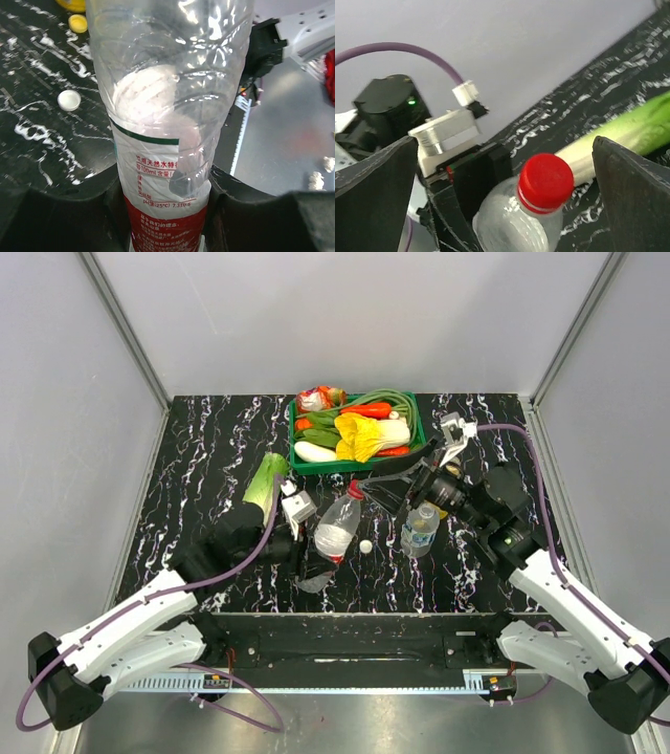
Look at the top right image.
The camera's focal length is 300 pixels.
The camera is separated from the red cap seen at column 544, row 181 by 182mm.
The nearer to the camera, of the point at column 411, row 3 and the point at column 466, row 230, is the point at column 466, row 230.
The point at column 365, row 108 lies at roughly 302mm from the camera.
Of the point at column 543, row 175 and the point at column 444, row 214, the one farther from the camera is the point at column 444, row 214.
